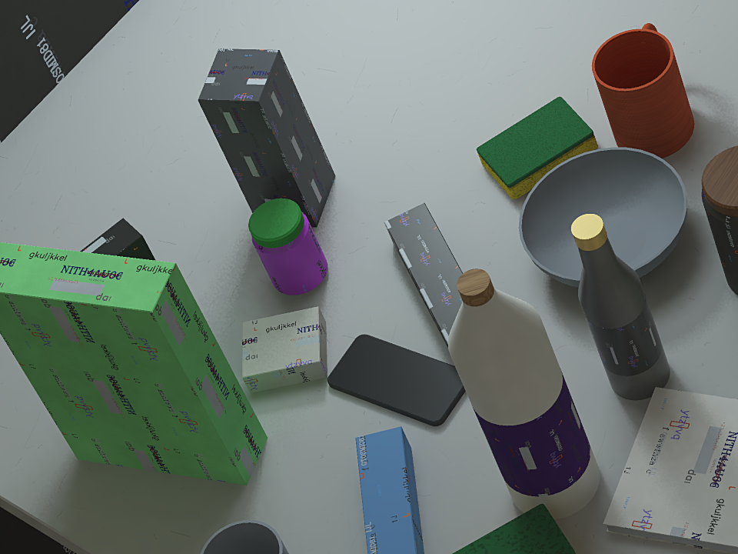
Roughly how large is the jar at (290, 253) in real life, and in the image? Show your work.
Real size ~ 10.4 cm
Edges: (266, 201), (308, 291)
Size in the image = sqrt((308 - 266)**2 + (291 - 201)**2) = 99 px
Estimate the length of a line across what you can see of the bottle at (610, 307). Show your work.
Real size ~ 5.9 cm
Edges: (585, 316), (645, 296)
Size in the image = sqrt((645 - 585)**2 + (316 - 296)**2) = 63 px
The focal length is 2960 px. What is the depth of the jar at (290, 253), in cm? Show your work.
Depth = focal length * real size / size in the image = 2960 * 10.4 / 99 = 310.9 cm
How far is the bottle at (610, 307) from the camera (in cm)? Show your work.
Depth = focal length * real size / size in the image = 2960 * 5.9 / 63 = 277.2 cm
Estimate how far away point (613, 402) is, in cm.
286.6
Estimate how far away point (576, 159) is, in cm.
300.9
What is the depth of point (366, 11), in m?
3.303
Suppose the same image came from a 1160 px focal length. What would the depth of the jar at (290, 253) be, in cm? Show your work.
Depth = focal length * real size / size in the image = 1160 * 10.4 / 99 = 121.9 cm
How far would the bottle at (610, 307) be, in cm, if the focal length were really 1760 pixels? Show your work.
Depth = focal length * real size / size in the image = 1760 * 5.9 / 63 = 164.8 cm
